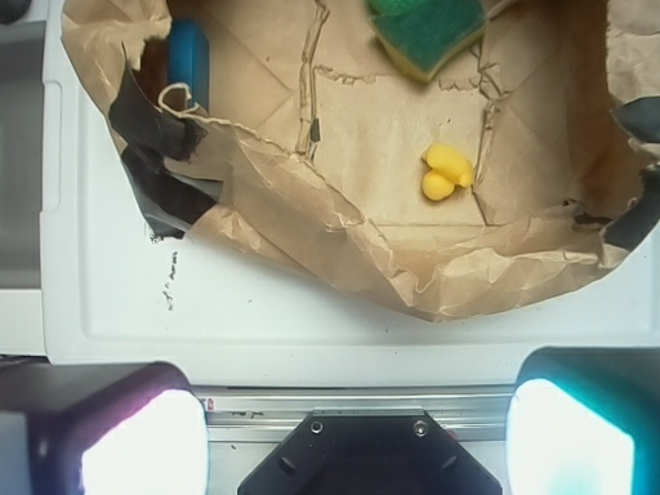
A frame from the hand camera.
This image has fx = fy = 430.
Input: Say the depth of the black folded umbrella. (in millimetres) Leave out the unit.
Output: not visible
Input: duck visible?
Output: yes
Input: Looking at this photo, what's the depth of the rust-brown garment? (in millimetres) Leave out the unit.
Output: can't see any rust-brown garment
